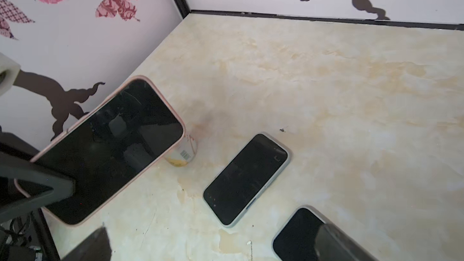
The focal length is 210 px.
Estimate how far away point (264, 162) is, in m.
0.352
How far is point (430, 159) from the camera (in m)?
0.281
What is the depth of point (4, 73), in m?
0.176
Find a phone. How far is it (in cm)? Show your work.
Position in the image: (111, 145)
Edge pixels: (79, 120), (129, 181)
Size in pixels = sqrt((129 - 79)^2 + (181 - 120)^2) = 79 px
Physical size: about 7.1 cm
Depth = focal length * physical size / size in pixels = 210 * 7.1 / 79 = 18.9 cm
